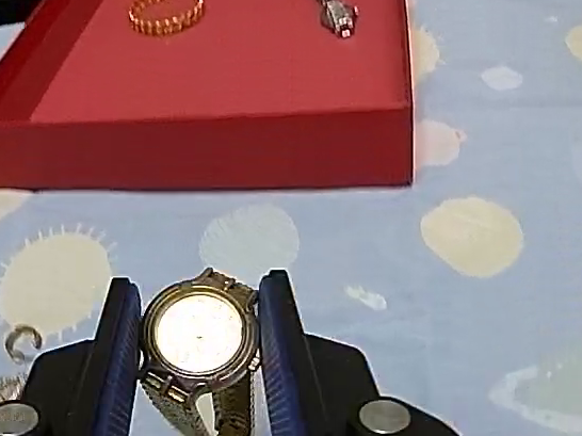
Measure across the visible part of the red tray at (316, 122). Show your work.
Actual size: about 25.5 cm
Edge pixels: (0, 60), (408, 42)
Size in the image = sqrt((408 - 0)^2 + (60 - 42)^2) = 408 px
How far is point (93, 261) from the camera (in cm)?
31.3
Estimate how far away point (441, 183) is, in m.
0.297
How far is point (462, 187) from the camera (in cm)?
29.2
